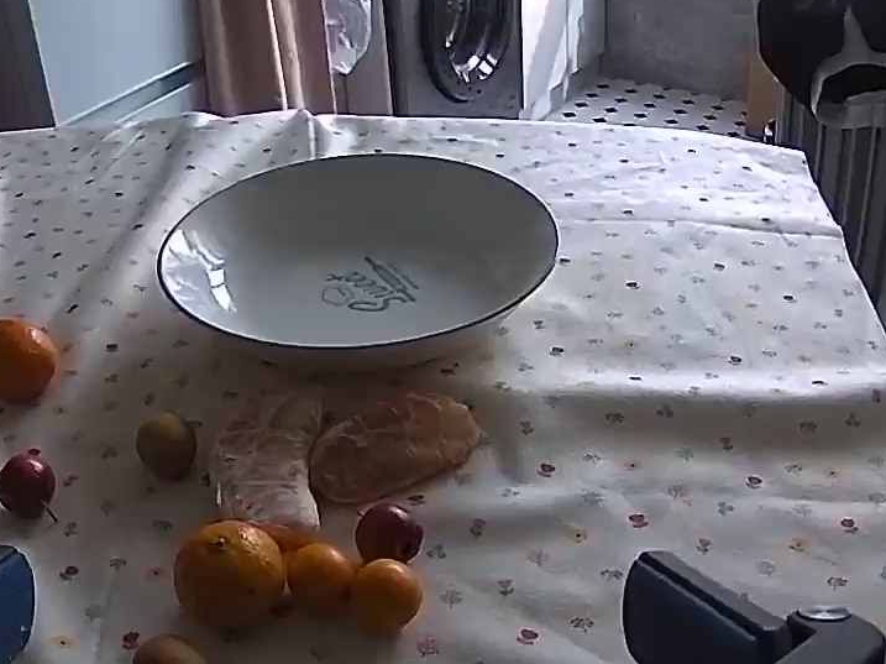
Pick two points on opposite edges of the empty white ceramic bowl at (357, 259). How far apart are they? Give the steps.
Real span ≈ 20.6 cm
Edges: (156, 260), (556, 260)
Span in pixels = 556 − 156 = 400 px
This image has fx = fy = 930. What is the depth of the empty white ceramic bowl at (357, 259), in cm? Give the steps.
Distance from the camera = focal length × real span / span in pixels = 930 × 20.6 / 400 = 47.9 cm
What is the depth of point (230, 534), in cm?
31.6
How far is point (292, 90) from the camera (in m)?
1.56
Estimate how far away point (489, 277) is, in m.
0.48
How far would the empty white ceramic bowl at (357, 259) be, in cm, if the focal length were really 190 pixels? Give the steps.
Distance from the camera = focal length × real span / span in pixels = 190 × 20.6 / 400 = 9.8 cm
